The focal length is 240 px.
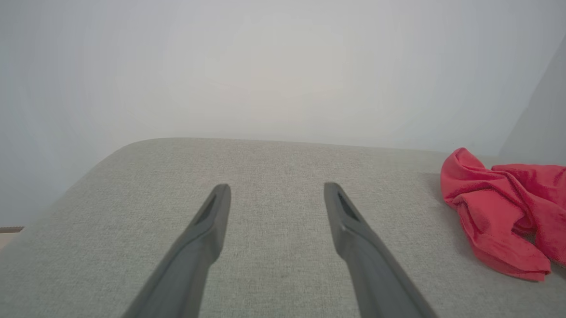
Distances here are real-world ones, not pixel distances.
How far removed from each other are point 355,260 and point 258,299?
0.165m

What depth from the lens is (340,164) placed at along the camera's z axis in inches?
14.38

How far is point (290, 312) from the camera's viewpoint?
0.649ft

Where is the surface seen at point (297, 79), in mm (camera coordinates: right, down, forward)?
(35, -189, 552)

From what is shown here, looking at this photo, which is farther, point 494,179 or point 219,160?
point 219,160

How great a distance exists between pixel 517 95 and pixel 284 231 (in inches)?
30.90

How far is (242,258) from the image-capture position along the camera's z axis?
0.769 feet

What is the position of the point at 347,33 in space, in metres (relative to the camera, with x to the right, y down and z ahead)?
(0.142, -0.277, 0.504)

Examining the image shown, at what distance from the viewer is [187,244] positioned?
72mm

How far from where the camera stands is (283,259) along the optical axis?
23.2cm

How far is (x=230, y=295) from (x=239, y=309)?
0.58 inches

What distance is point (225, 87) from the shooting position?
0.554 metres

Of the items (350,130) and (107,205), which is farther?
(350,130)

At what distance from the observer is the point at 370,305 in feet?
0.200

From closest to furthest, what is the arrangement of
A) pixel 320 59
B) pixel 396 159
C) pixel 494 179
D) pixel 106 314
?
pixel 106 314 < pixel 494 179 < pixel 396 159 < pixel 320 59

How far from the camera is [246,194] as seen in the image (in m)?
0.307

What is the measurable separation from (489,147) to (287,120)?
0.632 metres

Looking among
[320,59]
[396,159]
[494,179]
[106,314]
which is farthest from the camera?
[320,59]

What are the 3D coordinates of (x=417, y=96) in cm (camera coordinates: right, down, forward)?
(34.5, -16.1, 59.7)

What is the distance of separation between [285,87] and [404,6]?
1.013ft

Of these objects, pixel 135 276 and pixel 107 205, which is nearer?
pixel 135 276

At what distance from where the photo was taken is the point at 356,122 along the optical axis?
62.1cm

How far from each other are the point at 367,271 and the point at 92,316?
0.247 meters
